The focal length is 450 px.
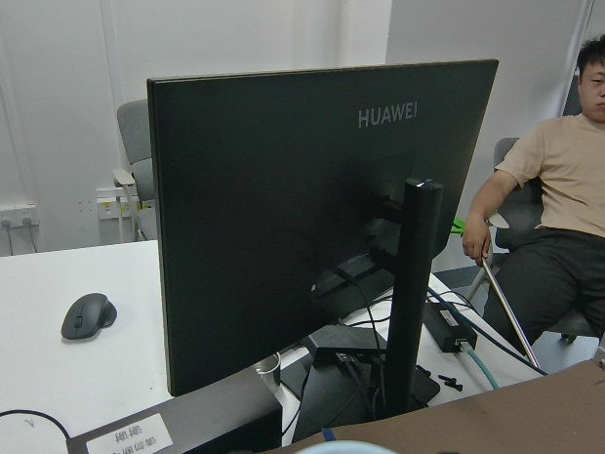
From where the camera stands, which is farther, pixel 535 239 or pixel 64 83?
pixel 64 83

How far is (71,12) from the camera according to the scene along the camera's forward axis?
6.017 ft

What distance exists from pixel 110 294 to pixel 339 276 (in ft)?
1.660

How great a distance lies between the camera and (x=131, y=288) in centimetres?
87.0

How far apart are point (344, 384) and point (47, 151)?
6.324 feet

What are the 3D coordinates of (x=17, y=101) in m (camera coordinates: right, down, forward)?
(-1.200, -0.530, 1.898)

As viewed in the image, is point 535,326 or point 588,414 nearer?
point 588,414

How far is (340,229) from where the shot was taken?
509mm

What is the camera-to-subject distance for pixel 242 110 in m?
0.366

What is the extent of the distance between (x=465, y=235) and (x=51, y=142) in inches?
70.08

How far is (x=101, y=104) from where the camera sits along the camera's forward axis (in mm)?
2017

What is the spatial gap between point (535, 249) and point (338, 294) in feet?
3.586

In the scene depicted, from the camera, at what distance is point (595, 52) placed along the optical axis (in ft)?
4.878

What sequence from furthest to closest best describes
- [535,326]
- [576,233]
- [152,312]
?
[576,233]
[535,326]
[152,312]

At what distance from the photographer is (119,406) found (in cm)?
61.6

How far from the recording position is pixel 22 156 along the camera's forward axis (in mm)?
1993

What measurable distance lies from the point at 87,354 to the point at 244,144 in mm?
507

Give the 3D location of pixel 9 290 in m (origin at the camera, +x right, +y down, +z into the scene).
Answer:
(-0.549, 0.119, 0.847)

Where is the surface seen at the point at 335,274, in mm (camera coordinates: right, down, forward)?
(39, 58, 542)

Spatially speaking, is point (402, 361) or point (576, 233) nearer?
point (402, 361)

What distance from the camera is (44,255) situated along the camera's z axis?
0.963 m

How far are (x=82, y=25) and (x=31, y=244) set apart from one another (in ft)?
3.394

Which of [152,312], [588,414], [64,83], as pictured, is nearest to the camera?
[588,414]
